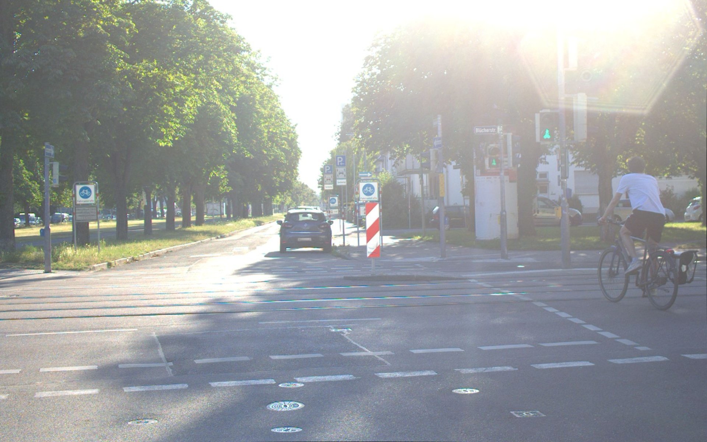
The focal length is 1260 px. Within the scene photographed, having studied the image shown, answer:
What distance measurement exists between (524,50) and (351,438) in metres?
29.0

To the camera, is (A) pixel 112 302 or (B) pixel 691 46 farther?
(B) pixel 691 46

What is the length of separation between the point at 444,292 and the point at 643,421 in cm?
1040

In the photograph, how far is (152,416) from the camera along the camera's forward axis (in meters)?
9.14

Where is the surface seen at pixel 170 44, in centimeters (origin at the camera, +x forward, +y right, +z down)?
(4449, -637, -603)

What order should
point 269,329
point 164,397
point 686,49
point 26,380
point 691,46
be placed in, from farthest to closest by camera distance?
1. point 691,46
2. point 686,49
3. point 269,329
4. point 26,380
5. point 164,397

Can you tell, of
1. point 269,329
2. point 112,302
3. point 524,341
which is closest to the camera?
point 524,341

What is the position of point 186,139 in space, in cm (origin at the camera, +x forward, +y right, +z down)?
(6371, -830, -384)

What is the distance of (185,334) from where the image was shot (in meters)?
14.2

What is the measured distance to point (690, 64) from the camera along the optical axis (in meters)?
37.1

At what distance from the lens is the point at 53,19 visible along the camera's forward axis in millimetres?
36783

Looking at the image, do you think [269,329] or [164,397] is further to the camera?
[269,329]

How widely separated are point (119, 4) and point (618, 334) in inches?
1398

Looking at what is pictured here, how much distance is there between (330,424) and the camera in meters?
8.69

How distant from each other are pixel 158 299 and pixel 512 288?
548 centimetres

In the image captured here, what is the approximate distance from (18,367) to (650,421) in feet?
19.8

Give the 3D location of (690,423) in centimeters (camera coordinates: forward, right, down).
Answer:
(865, 233, 141)

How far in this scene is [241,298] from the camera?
19169 mm

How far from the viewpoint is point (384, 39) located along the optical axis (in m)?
57.3

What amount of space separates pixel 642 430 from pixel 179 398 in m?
3.58

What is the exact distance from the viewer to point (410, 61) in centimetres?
4466

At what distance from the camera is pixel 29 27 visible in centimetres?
3708

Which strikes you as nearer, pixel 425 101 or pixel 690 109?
pixel 690 109
